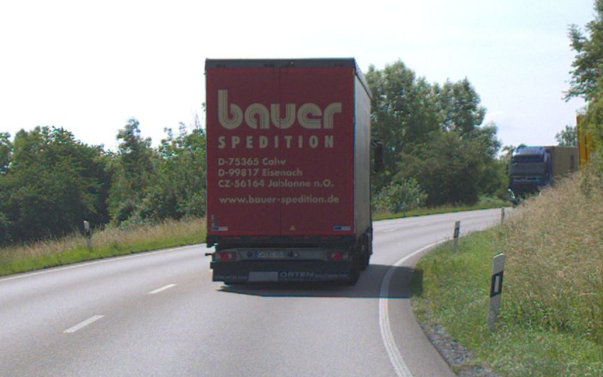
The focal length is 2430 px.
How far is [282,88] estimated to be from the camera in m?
40.6

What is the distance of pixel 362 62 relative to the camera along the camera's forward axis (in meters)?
40.6

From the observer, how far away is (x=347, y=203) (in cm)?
4051

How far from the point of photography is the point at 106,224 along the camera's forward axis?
64992 millimetres

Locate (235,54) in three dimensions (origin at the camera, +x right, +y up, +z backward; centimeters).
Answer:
(-110, 223, -4058)

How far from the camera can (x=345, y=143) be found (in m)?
40.5

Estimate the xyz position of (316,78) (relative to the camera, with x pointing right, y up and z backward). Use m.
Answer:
(0.25, 1.82, -40.51)

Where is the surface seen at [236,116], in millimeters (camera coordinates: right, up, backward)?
(-1095, 1193, -40591)

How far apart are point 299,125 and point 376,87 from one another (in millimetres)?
1481

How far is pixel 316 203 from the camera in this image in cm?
4054

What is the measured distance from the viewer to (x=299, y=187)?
40.5m

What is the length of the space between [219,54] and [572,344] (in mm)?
17749

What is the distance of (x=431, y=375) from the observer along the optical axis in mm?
21327

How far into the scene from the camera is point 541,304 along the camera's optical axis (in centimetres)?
2702
